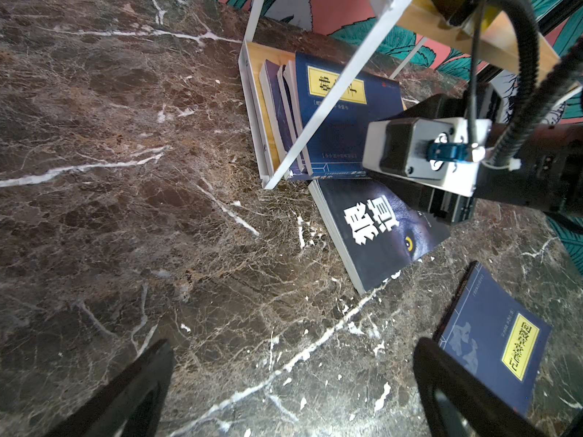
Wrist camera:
The labelled navy book located at (382, 234) left of the gripper?
(1) No
(2) Yes
Answer: 1
what's the forward distance to the labelled navy book located at (382, 234) from the fingertips along the tool axis
(1) 13.8 inches
(2) 8.7 inches
(3) 3.5 inches
(4) 5.5 inches
Answer: 2
I want to know the distance between the gripper fingertips and the yellow label located at (523, 334).
(1) 17.7 inches
(2) 10.5 inches
Answer: 1
